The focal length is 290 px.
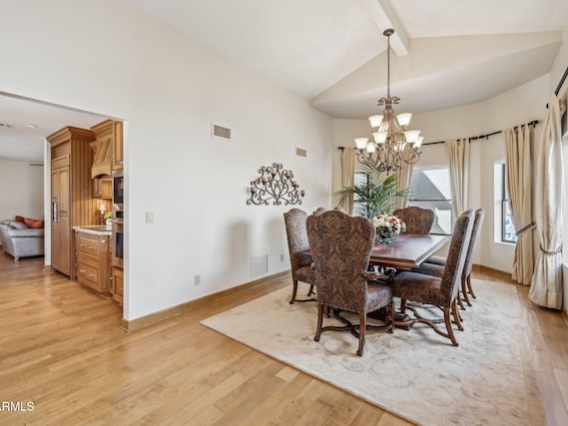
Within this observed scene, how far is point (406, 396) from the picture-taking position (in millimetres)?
1800

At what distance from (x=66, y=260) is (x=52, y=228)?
102cm

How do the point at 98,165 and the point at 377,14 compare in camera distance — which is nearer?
the point at 377,14

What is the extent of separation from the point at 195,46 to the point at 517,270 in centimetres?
542

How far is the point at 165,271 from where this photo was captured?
3.08 m

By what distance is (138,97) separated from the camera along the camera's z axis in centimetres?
281

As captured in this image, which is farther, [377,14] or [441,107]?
[441,107]

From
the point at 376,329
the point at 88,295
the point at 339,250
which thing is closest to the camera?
the point at 339,250

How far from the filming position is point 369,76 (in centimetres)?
443

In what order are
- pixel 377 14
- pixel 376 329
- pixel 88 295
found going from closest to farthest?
pixel 376 329
pixel 377 14
pixel 88 295

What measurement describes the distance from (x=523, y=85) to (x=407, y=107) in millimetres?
1633

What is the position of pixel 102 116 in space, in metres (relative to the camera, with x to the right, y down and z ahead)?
(-1.65, -0.88, 2.58)

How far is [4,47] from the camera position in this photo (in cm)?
203

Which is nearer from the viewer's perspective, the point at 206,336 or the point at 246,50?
the point at 206,336

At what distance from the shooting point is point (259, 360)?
2.25 meters

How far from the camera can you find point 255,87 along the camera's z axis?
414cm

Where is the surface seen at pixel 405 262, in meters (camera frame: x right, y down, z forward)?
(0.98, 0.40, 2.29)

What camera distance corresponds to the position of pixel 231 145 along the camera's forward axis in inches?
150

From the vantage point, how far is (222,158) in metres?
3.69

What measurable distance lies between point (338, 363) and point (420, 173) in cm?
474

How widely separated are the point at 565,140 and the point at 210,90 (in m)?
4.04

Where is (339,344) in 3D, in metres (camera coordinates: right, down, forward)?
(0.48, 1.14, 2.46)

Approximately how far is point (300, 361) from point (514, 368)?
1.56 meters
